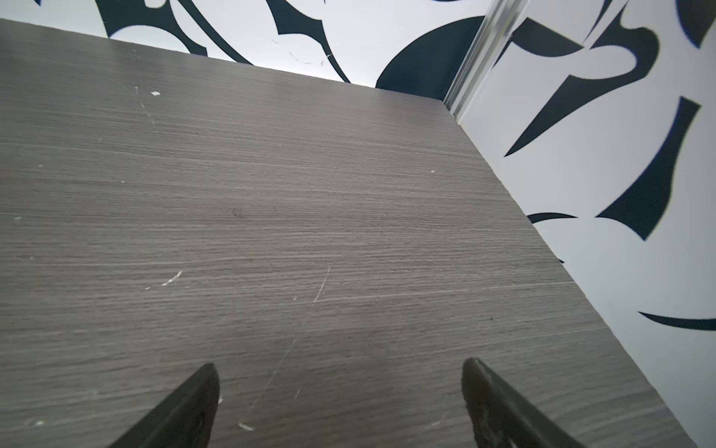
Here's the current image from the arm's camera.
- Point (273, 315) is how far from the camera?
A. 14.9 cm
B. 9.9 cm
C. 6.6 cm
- A
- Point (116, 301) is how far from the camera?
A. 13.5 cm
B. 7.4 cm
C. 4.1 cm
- A
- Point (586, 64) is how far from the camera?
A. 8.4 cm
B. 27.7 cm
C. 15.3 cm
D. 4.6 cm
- B
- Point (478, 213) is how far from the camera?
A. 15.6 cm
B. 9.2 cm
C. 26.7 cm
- C
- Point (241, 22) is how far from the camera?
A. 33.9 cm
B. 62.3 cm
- A
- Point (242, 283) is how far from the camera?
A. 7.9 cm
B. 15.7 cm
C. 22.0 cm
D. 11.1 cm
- B
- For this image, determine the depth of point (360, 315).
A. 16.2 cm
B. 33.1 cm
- A
